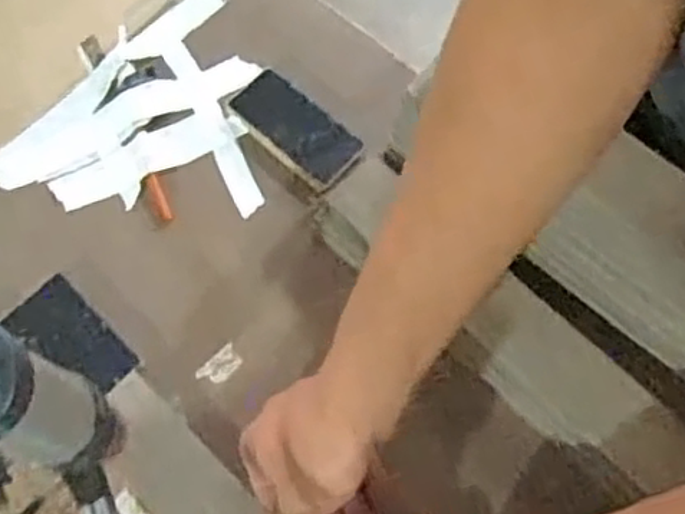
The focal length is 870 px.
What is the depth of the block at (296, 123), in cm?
68.2
